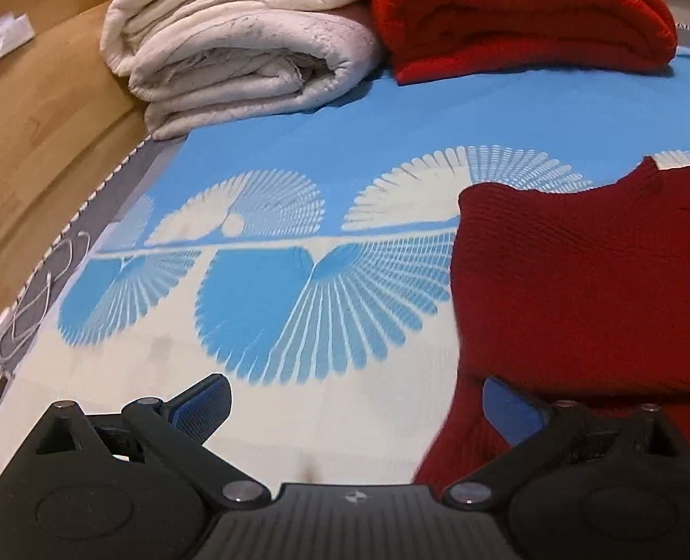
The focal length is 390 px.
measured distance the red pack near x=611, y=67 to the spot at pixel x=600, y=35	not found
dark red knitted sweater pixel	x=615, y=291
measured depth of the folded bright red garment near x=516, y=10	18.3 in
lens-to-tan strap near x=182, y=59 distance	not in view
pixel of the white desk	white desk not found
